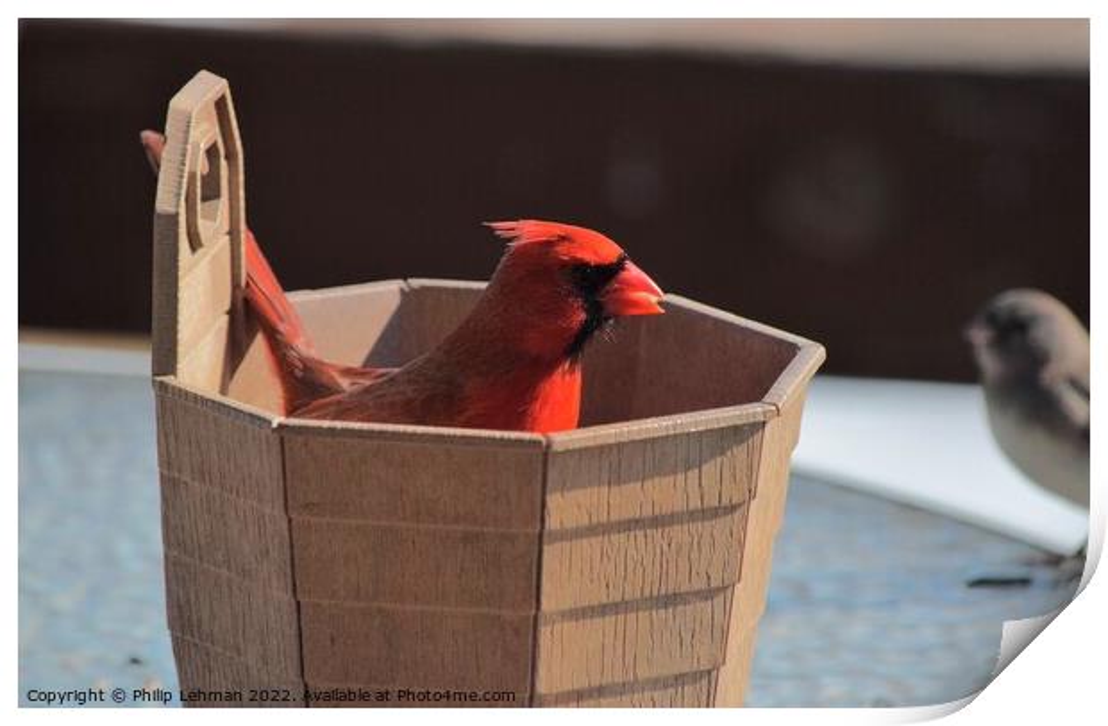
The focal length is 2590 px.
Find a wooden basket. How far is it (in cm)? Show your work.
Position in the image: (454, 501)
Endpoints: (159, 405), (765, 582)
Size in pixels = √((765 - 159)² + (582 - 405)²) = 631 px
True size ≈ 18.4 cm
Depth = focal length · true size / size in pixels = 2590 · 18.4 / 631 = 75.5 cm
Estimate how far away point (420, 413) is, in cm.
77.0
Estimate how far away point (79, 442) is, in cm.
107.3
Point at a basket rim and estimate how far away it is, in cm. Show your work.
Position in the image: (562, 438)
Endpoints: (159, 390), (814, 374)
Size in pixels = √((814 - 159)² + (390 - 374)²) = 655 px
True size ≈ 18.6 cm
Depth = focal length · true size / size in pixels = 2590 · 18.6 / 655 = 73.5 cm
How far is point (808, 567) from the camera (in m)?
1.08
